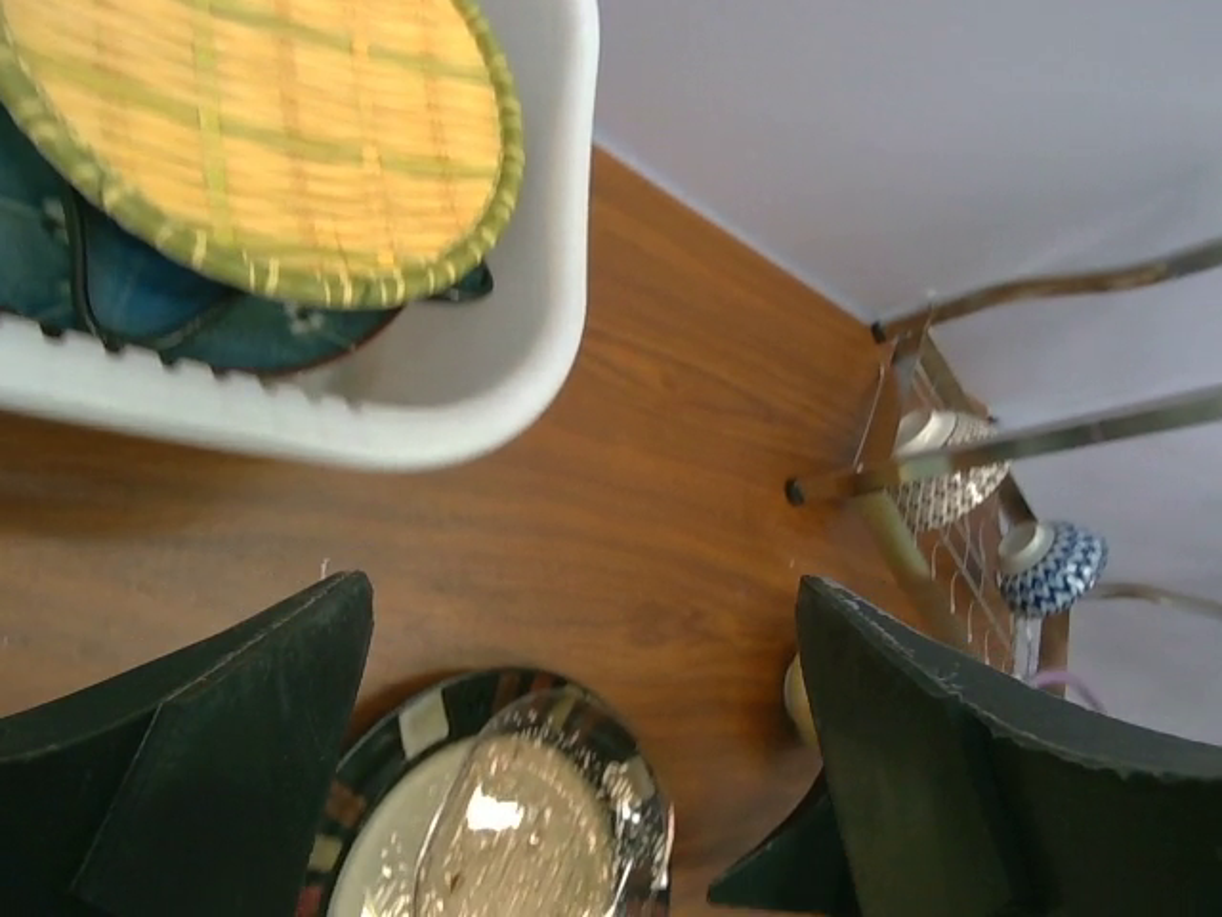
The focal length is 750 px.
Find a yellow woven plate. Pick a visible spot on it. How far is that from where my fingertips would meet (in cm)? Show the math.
Where the fingertips would meet: at (582, 588), depth ≈ 14.8 cm
Yellow woven plate: at (312, 151), depth ≈ 26.0 cm
Ahead = object depth − fingertip depth = 26.0 − 14.8 = 11.2 cm
Right of the fingertips ≈ -10.1 cm
Down from the fingertips ≈ -13.5 cm
Distance = √(ahead² + right² + down²) = √(11.2² + (-10.1)² + (-13.5)²) = 20.2 cm
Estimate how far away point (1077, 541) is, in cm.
73.5
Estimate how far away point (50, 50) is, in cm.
20.8
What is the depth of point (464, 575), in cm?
39.2
